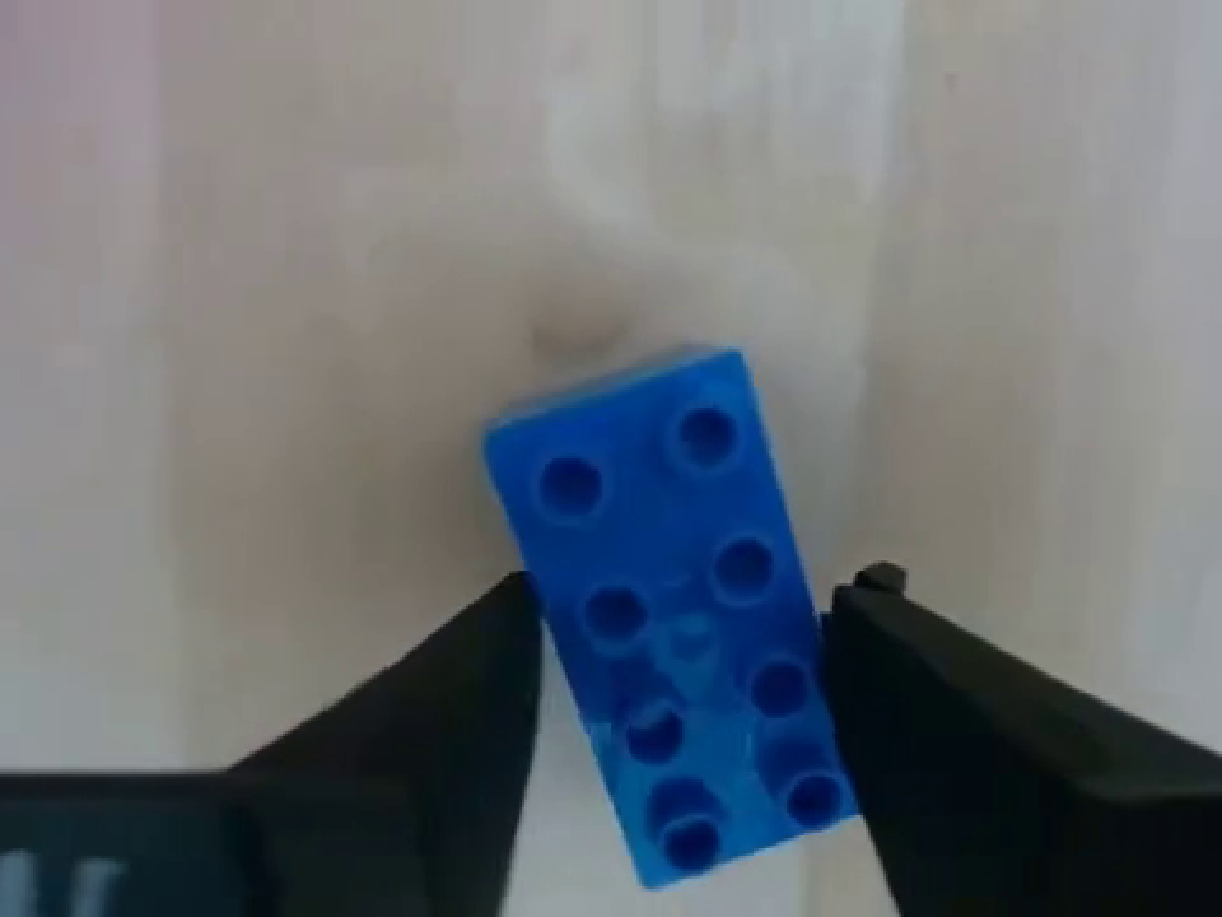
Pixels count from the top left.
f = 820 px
How far does the blue block extend at its longest?
a) 21.6 cm b) 3.2 cm c) 11.4 cm d) 6.0 cm
d) 6.0 cm

In the real world, how wide is the blue block? [cm]
3.0 cm.

Tell me the distance from the viewpoint to the blue block.
a) 9.2 cm b) 13.5 cm c) 6.3 cm
a) 9.2 cm

